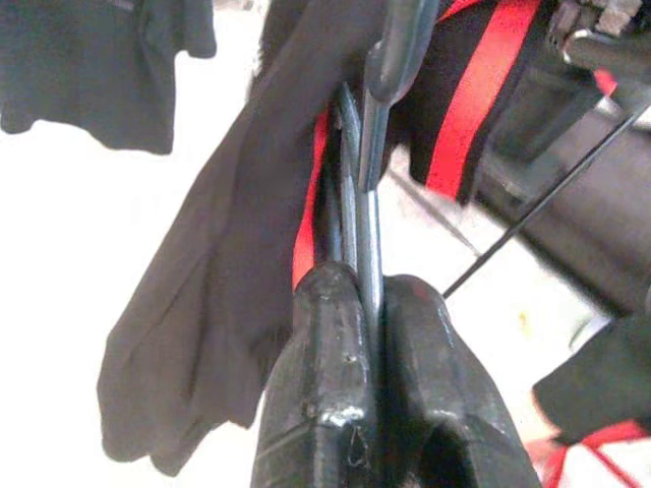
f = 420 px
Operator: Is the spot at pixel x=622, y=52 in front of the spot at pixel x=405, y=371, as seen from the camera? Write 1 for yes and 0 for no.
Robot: 0
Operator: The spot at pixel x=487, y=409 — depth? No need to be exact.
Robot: Approx. 2 inches
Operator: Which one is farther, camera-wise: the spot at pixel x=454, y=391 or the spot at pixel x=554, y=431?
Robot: The spot at pixel x=554, y=431
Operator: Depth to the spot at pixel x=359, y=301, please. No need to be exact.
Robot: Approx. 3 inches
